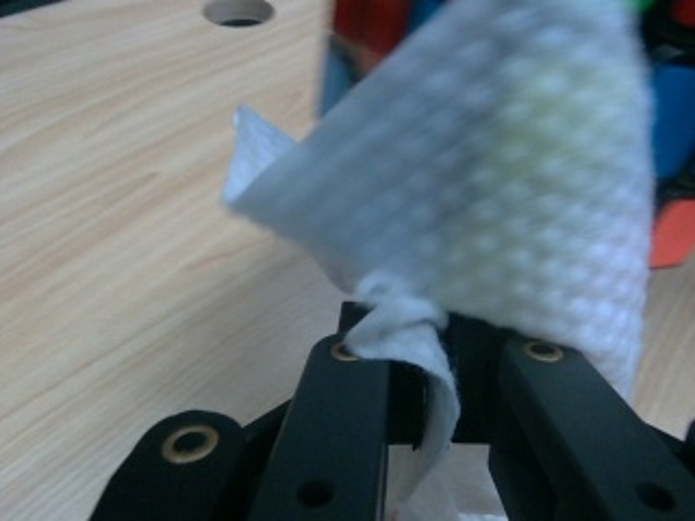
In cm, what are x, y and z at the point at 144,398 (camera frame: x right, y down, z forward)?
(-6.8, 4.7, 16.3)

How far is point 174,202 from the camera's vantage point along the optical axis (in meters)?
0.22

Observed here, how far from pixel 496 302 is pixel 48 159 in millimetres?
238

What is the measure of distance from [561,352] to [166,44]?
1.042 ft

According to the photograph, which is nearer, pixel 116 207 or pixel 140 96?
pixel 116 207

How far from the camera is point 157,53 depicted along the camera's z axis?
29.9cm

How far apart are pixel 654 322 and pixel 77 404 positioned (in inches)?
8.68

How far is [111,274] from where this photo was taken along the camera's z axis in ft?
0.64

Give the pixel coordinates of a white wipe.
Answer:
(481, 205)

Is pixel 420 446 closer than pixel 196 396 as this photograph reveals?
Yes

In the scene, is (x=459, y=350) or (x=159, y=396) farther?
(x=159, y=396)

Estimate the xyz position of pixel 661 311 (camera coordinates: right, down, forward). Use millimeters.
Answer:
(134, 22, 192)

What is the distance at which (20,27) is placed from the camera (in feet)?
1.02

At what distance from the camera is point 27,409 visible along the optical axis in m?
0.16

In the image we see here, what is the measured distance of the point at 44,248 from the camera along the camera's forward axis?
0.659ft

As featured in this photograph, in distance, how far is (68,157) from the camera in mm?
236

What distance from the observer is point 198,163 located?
0.24 meters

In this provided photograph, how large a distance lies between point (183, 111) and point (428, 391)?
0.774 ft
